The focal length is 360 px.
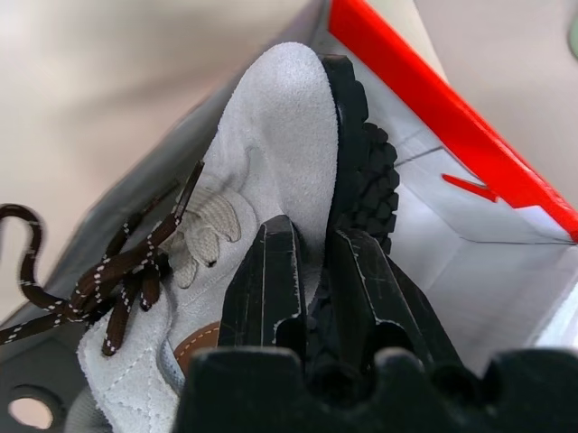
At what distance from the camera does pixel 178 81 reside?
19.6 centimetres

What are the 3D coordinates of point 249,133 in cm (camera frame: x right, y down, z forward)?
(-1.0, -2.3, 10.0)

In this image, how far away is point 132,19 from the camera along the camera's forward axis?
0.641 feet

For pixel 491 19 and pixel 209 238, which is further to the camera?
pixel 491 19

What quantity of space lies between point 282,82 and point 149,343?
8.4 cm

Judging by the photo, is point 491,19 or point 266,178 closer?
point 266,178

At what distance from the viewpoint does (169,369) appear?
0.104 metres

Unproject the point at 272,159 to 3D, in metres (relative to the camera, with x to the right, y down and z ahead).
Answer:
(-0.003, -0.015, 0.091)

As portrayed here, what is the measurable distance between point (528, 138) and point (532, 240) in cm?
10.0

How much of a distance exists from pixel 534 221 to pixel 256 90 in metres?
0.128

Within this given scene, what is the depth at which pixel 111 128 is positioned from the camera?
0.187 meters

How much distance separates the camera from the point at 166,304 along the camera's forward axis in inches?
4.40

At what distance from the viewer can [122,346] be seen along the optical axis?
10.9 centimetres

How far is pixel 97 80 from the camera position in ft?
0.619

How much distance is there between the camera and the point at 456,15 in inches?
8.93

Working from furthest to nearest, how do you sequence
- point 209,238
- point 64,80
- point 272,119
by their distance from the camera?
point 64,80, point 209,238, point 272,119

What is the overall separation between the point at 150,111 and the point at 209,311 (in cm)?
12.8

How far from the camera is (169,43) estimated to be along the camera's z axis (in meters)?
0.198

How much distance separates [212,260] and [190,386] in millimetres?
63

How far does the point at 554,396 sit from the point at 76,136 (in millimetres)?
209

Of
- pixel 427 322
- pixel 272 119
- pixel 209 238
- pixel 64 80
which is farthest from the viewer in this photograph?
pixel 64 80

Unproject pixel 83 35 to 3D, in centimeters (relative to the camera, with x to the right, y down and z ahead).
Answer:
(-10.8, -9.7, 18.9)
